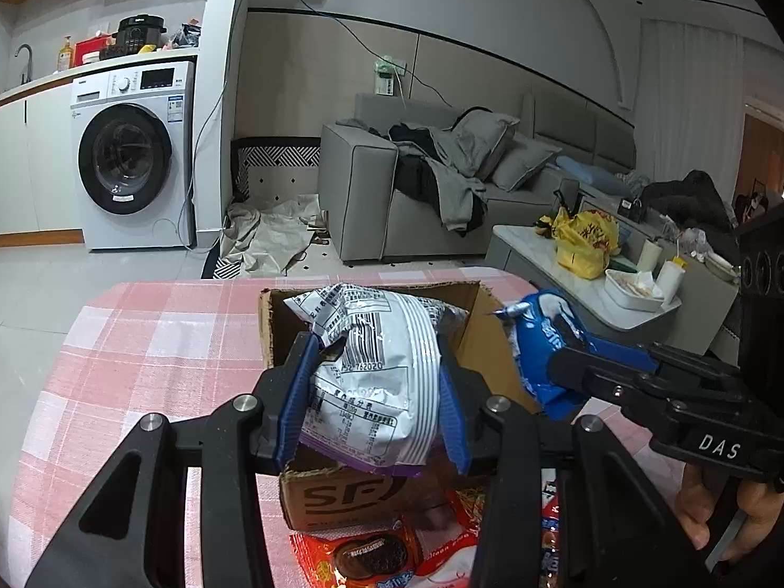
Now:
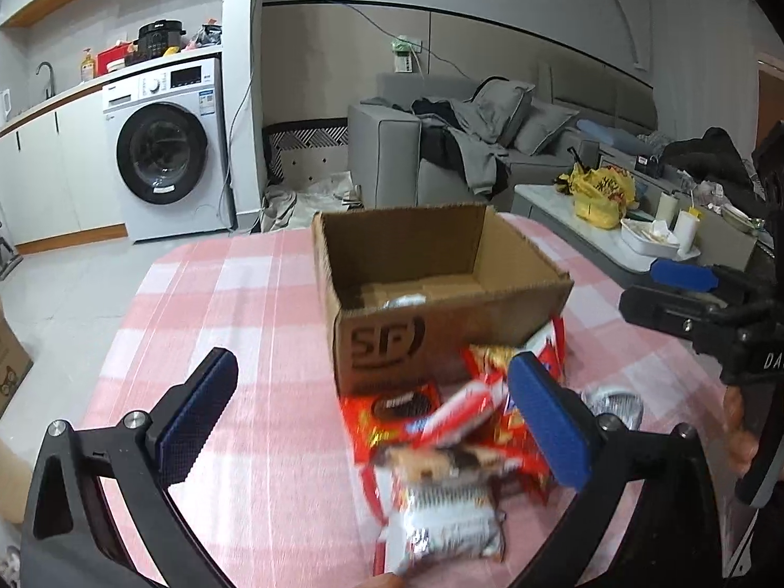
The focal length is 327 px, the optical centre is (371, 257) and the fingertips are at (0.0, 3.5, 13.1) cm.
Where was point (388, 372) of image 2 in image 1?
[354, 512]
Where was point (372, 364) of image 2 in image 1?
[333, 509]
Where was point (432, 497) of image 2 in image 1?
out of view
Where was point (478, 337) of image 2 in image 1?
[466, 481]
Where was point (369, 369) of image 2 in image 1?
[329, 513]
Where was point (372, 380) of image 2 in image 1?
[333, 519]
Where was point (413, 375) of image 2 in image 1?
[387, 508]
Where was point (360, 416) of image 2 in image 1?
[318, 564]
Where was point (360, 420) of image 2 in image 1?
[319, 569]
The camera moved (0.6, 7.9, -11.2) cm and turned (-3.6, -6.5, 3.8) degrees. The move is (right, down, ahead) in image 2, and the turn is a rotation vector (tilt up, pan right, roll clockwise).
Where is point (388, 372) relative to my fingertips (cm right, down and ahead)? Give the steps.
Same point in image 1: (354, 512)
Lens distortion: too large to triangulate
Depth ≈ 32.2 cm
Right of the camera ≈ 1.7 cm
Down from the camera ≈ 11.8 cm
Offset = (right, down, depth) - fingertips = (1.7, 11.8, 32.2) - (0.0, 3.5, 13.1) = (1.7, 8.3, 19.1) cm
Between the fingers? no
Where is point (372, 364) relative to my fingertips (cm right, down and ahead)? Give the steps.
Same point in image 1: (333, 509)
Lens distortion: too large to triangulate
Depth ≈ 31.1 cm
Right of the camera ≈ 0.1 cm
Down from the camera ≈ 10.5 cm
Offset = (right, down, depth) - fingertips = (0.1, 10.5, 31.1) - (0.0, 3.5, 13.1) = (0.1, 7.0, 18.0) cm
Between the fingers? no
